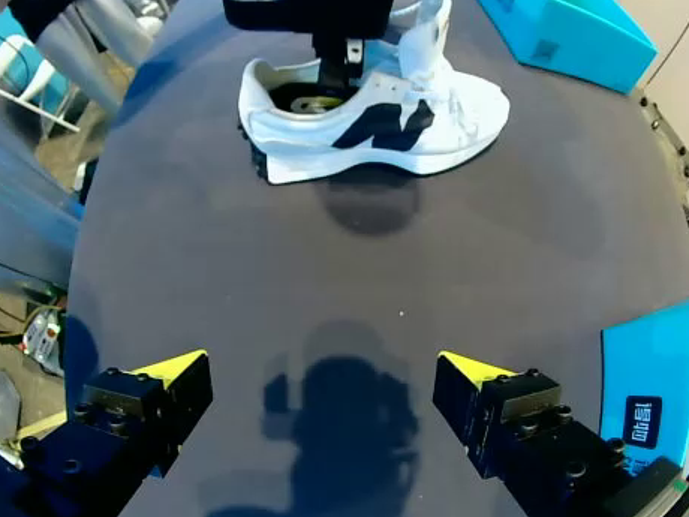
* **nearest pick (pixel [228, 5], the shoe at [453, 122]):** Pixel [228, 5].
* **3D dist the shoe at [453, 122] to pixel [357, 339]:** 8.9 inches.
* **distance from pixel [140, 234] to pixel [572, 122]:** 23.9 inches.
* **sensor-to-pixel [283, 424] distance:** 10.1 inches.
